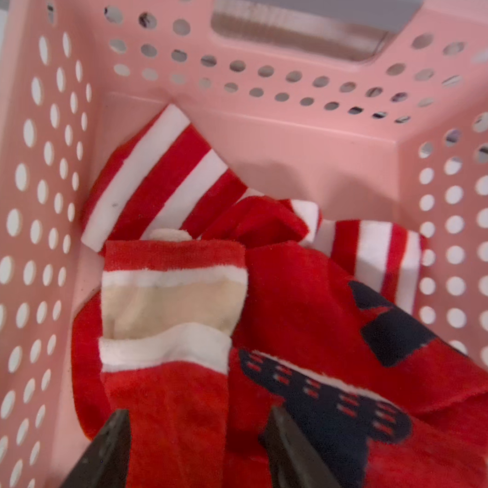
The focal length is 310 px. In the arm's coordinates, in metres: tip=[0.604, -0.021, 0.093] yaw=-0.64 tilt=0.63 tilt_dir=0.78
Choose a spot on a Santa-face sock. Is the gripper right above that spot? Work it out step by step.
Santa-face sock: at (174, 287)
Where the gripper would land: (198, 413)
Offset right in the picture ≈ -0.008 m
Offset up in the picture ≈ 0.041 m
Picture right, in the arm's axes = (cos(yaw), sin(yaw)) = (cos(-0.64), sin(-0.64)) = (0.802, -0.597)
Picture up, in the arm's axes = (-sin(yaw), cos(yaw)) = (0.597, 0.802)
Move = offset right × picture right + offset up × picture up = -0.008 × (0.802, -0.597) + 0.041 × (0.597, 0.802) = (0.018, 0.038) m
Target = tip + move = (0.604, -0.021) + (0.018, 0.038) = (0.622, 0.017) m
Distance to move = √(0.018² + 0.038²) = 0.042 m
Lined up (within 0.02 m)? 0.042 ≥ 0.02, so no
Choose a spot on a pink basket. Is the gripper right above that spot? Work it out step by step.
Pink basket: at (455, 161)
Where the gripper would land: (198, 413)
Offset right in the picture ≈ 0.139 m
Offset up in the picture ≈ 0.102 m
Picture right, in the arm's axes = (cos(yaw), sin(yaw)) = (cos(-0.64), sin(-0.64)) = (0.802, -0.597)
Picture up, in the arm's axes = (-sin(yaw), cos(yaw)) = (0.597, 0.802)
Move = offset right × picture right + offset up × picture up = 0.139 × (0.802, -0.597) + 0.102 × (0.597, 0.802) = (0.172, -0.001) m
Target = tip + move = (0.604, -0.021) + (0.172, -0.001) = (0.776, -0.022) m
Distance to move = √(0.172² + (-0.001)²) = 0.172 m
Lined up (within 0.02 m)? 0.172 ≥ 0.02, so no
